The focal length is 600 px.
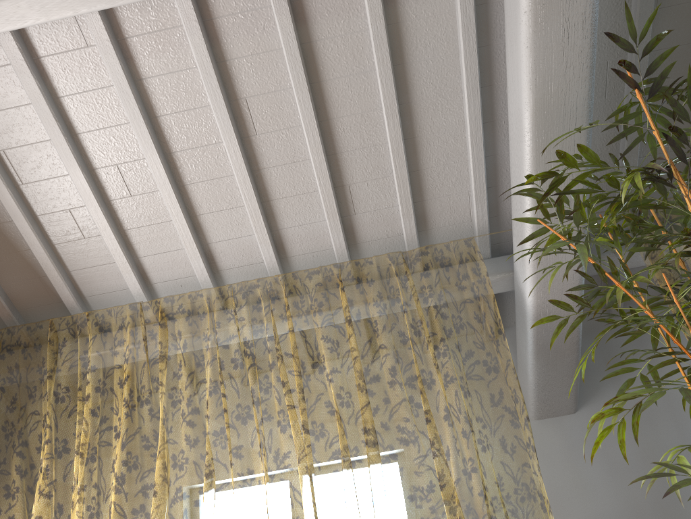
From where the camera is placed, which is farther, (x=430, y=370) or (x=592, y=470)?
(x=430, y=370)

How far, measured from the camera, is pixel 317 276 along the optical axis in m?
11.6

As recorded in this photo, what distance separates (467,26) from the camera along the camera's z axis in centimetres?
288

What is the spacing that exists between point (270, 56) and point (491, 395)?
26.7 feet

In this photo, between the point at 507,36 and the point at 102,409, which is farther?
the point at 102,409

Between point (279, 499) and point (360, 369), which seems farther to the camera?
point (360, 369)

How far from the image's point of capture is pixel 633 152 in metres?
3.33

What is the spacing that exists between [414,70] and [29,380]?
467 inches

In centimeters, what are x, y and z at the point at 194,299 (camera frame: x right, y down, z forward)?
(-312, 83, 1239)

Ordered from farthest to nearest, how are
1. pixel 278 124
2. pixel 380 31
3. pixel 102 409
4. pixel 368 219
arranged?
pixel 102 409 > pixel 368 219 > pixel 278 124 > pixel 380 31

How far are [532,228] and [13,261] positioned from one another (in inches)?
117

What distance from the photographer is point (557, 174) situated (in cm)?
213

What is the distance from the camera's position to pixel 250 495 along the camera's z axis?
11.1 metres

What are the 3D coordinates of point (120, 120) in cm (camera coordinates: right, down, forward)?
(-117, -72, 311)

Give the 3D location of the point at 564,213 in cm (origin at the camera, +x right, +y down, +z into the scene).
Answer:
(90, -19, 245)

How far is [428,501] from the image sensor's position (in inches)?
383

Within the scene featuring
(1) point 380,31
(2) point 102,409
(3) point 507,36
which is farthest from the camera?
(2) point 102,409

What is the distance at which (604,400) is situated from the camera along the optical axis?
3.83 meters

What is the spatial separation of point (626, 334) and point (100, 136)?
2.68m

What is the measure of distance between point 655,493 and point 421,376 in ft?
22.7

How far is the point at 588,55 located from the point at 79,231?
2.83m

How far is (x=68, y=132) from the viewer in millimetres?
3119

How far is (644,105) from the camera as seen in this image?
7.13 feet
